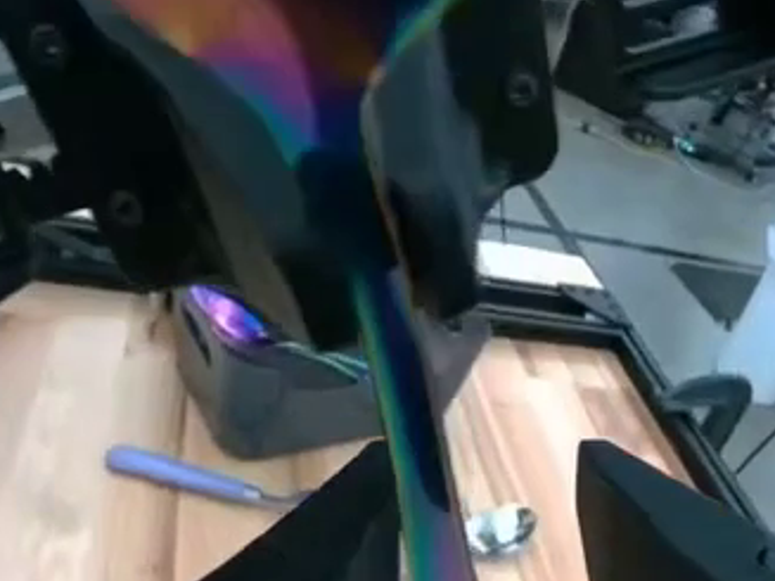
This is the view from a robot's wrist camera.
Input: Assuming x increases rightward, does the lilac handle have a smaller x-coordinate than the image's centre pixel?
a. no
b. yes
Output: b. yes
Input: Tapping the lilac handle on its right edge sends it which way, toward the centre or away from the centre of the image?
a. away from the centre
b. toward the centre
Output: a. away from the centre
